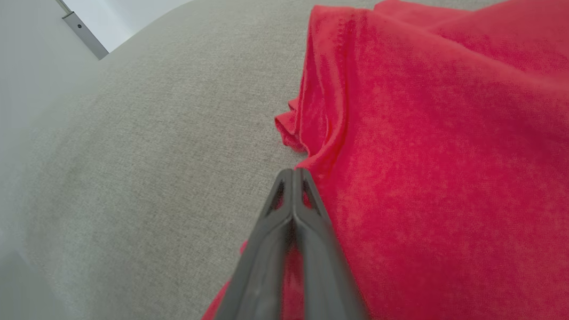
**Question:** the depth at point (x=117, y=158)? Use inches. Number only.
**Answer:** 9.3

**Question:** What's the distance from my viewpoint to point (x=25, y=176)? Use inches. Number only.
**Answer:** 12.0

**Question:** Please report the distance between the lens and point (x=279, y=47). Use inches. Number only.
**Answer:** 9.0

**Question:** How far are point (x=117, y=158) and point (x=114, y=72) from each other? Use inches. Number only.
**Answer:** 8.8

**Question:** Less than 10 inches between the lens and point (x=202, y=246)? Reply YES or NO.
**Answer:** YES.

